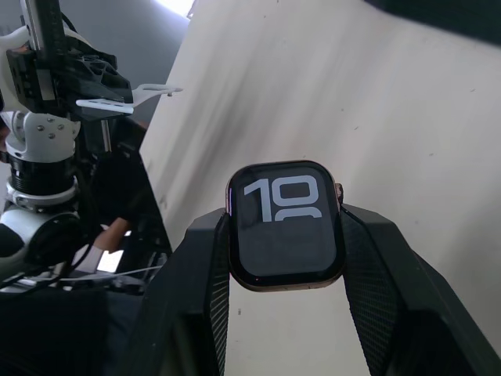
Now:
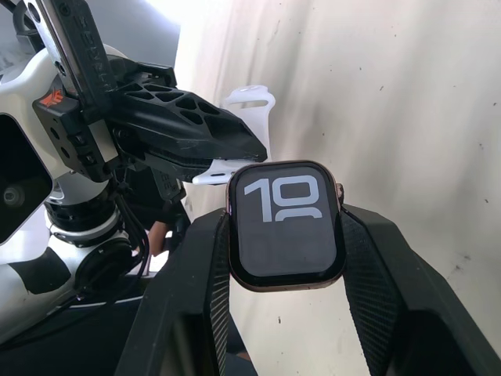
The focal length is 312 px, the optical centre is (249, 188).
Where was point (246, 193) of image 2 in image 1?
moved
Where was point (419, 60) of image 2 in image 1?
[383, 109]
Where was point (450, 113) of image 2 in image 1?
[399, 152]
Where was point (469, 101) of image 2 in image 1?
[412, 145]
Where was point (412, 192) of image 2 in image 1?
[364, 207]
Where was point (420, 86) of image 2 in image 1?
[381, 128]
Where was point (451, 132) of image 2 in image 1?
[397, 166]
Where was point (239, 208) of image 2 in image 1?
on the gripper
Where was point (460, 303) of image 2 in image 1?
on the gripper
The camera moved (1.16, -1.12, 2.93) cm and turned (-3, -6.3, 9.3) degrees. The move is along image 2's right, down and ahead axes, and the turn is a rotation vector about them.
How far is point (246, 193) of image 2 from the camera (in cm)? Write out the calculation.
Match in image 1: it moved, so can't triangulate
Depth by eye ≈ 9.7 cm
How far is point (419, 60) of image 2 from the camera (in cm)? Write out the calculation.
Match in image 1: (383, 109)
Lens distortion: small
With the camera's turn undone = (383, 109) rotated by (3, 6.3, -9.3) degrees = (411, 61)
Disparity in x = 411 − 419 = -8 px, too small to triangulate
Depth by eye ≈ 12.8 cm
